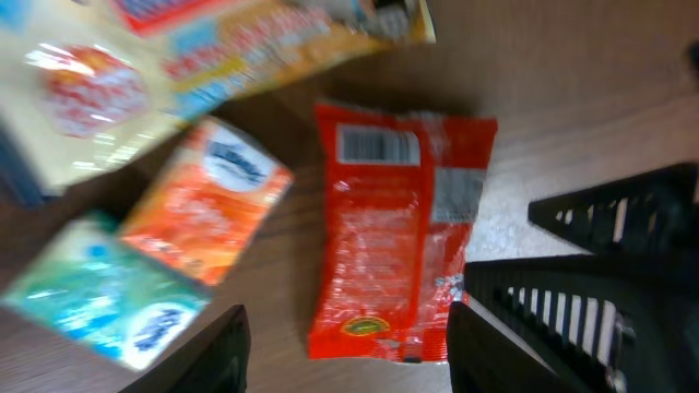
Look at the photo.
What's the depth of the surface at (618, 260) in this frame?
0.110 metres.
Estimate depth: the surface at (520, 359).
0.064 metres.
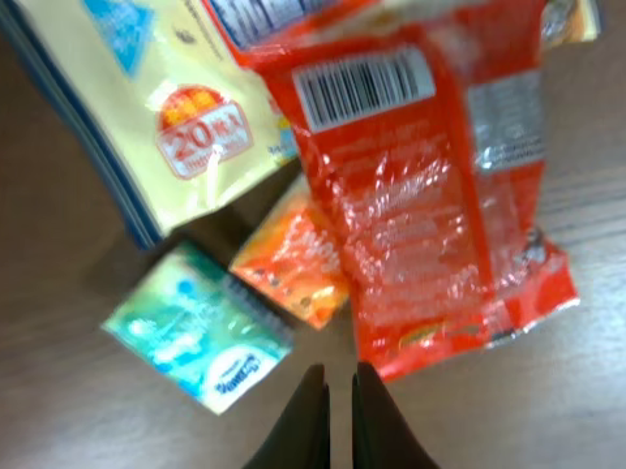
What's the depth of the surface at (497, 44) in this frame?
0.141 metres.
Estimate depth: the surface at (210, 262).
0.206 metres.
